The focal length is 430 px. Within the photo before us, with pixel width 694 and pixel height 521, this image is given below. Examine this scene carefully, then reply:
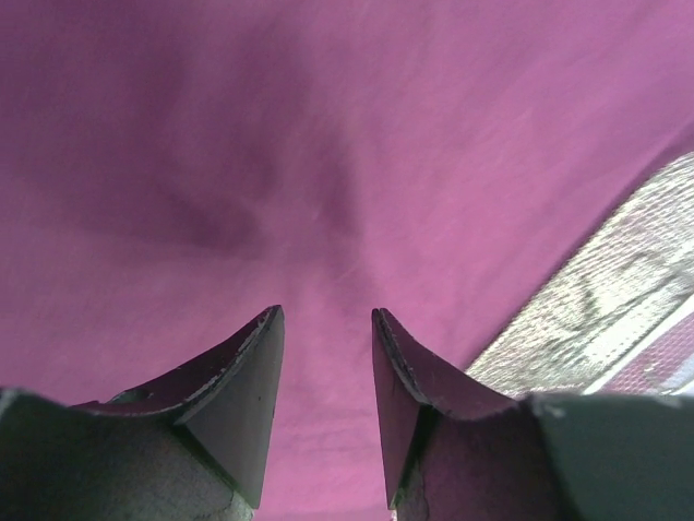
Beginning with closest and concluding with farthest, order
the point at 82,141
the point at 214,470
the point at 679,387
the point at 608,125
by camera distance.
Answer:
the point at 214,470, the point at 82,141, the point at 608,125, the point at 679,387

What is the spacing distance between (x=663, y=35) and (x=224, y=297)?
212mm

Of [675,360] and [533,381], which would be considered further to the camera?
[675,360]

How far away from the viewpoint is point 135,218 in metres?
0.13

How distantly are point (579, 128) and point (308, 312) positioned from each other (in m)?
0.15

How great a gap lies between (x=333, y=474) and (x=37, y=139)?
1.058ft

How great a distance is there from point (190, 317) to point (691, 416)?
0.16 metres

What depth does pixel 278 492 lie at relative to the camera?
1.047ft

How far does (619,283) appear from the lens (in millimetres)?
281

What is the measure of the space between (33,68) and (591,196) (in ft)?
0.83

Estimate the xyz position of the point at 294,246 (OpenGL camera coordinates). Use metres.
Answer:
(-0.020, 0.005, -0.166)

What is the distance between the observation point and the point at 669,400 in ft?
0.11

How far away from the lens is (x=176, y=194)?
13.1cm

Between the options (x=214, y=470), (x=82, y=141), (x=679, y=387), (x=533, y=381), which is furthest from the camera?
(x=679, y=387)

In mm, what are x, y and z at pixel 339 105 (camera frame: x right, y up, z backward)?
(-2, 49, -136)

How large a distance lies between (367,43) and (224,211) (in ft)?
0.23

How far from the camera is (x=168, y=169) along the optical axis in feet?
0.41

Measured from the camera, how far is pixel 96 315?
0.478 feet

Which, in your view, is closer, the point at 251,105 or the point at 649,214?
the point at 251,105

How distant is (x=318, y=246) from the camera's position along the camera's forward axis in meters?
0.17

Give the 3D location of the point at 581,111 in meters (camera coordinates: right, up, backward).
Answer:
(0.104, 0.066, -0.189)

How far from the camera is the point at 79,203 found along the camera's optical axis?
4.69 inches

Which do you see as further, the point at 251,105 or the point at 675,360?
the point at 675,360
